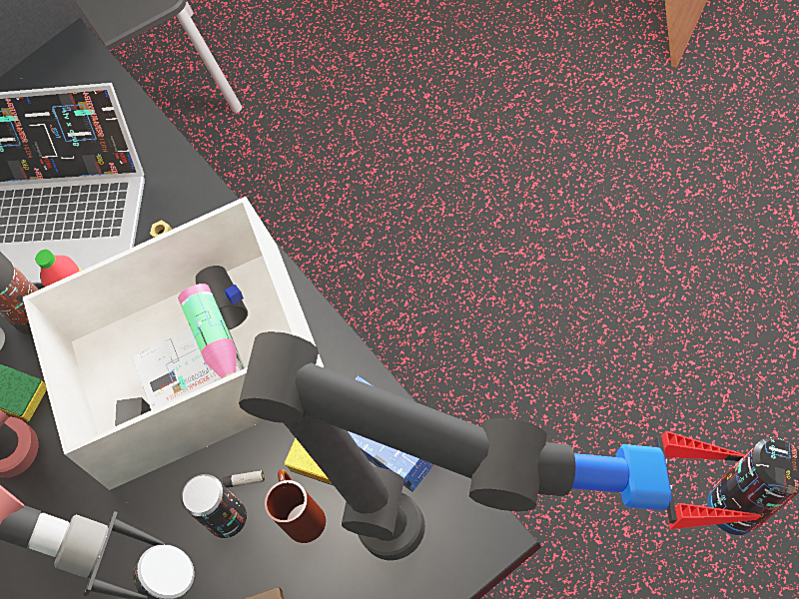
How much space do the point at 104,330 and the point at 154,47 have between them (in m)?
1.69

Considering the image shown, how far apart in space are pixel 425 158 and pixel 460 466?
2.06 metres

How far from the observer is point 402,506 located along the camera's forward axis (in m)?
2.14

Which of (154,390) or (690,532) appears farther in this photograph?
(690,532)

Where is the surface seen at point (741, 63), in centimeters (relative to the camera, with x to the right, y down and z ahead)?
(84.3, -58.2, 348.7)

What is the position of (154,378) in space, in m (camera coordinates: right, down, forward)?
(-0.399, 0.129, 2.303)

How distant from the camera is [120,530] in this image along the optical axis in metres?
2.10

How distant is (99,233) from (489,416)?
1.09 meters

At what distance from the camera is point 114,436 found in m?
2.17

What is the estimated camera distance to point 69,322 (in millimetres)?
2402

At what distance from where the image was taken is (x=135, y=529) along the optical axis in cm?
210.4

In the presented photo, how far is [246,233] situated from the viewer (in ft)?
7.77

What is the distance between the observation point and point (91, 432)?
232.5 cm

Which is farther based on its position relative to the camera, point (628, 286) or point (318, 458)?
point (628, 286)

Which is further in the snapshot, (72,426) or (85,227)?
(85,227)

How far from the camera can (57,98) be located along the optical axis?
2.48m

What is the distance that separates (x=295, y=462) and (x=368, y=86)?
5.603 feet
